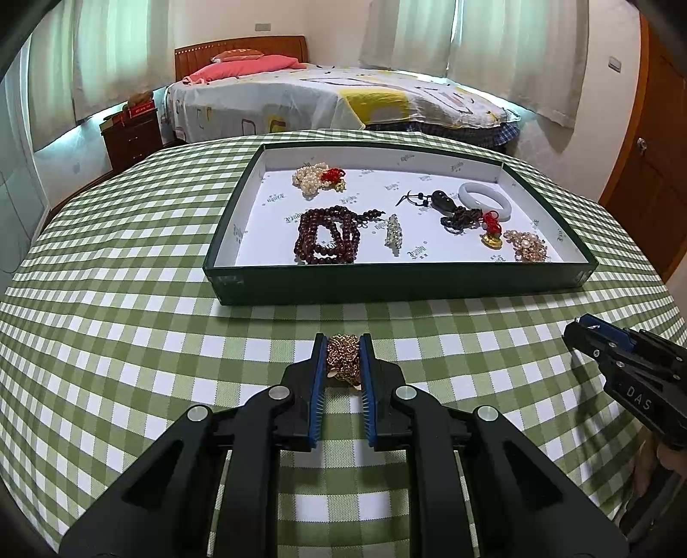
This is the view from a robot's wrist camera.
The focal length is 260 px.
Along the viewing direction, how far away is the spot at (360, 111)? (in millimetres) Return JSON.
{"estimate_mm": 487}
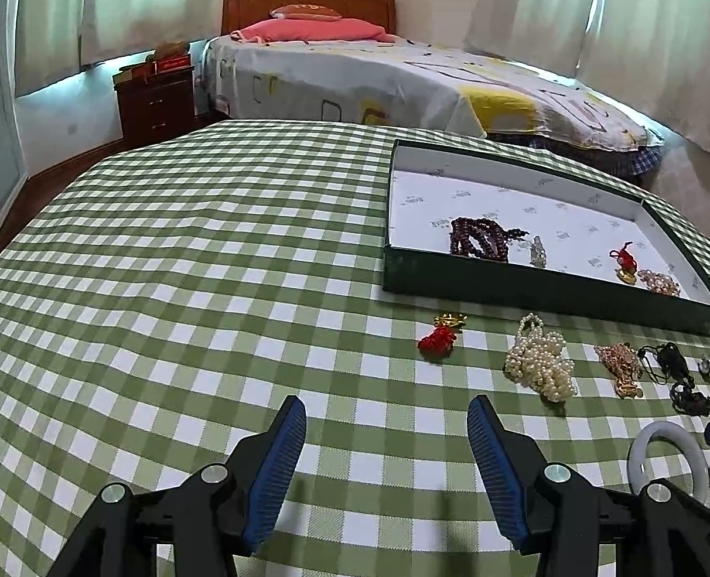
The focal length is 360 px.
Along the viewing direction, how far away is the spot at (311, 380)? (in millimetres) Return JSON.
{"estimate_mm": 179}
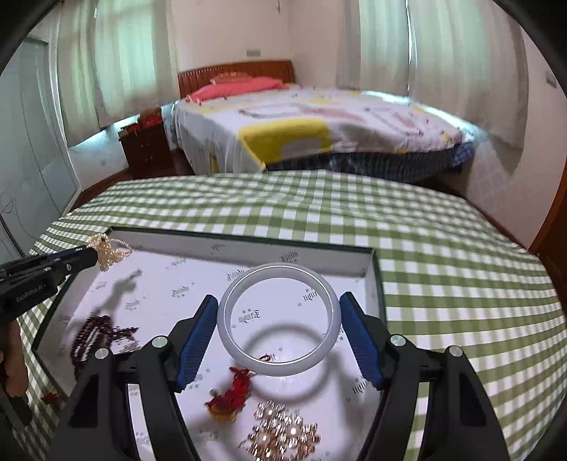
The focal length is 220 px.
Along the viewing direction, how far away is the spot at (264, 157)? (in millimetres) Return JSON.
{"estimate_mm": 423}
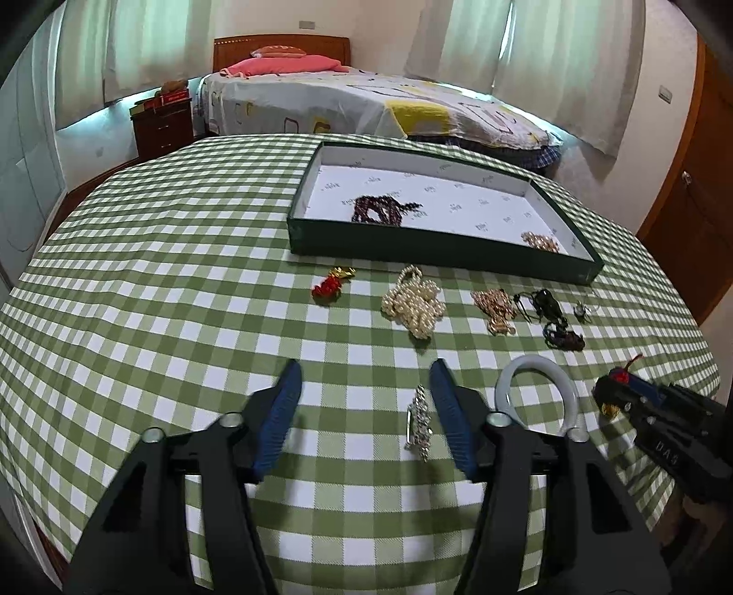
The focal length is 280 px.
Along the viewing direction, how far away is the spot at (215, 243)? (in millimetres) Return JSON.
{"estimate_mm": 226}
